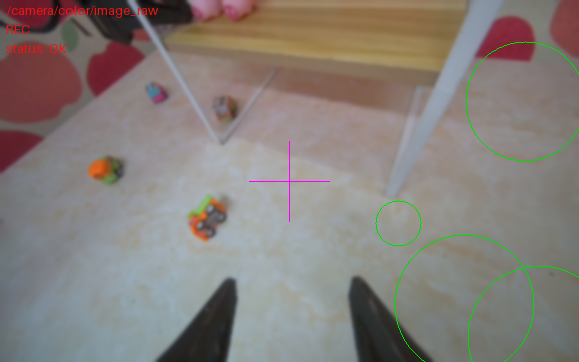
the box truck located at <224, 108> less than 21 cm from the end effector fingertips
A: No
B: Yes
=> A
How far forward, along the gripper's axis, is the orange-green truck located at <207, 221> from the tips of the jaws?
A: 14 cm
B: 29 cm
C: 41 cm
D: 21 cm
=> A
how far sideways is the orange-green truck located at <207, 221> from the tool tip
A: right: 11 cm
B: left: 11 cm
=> B
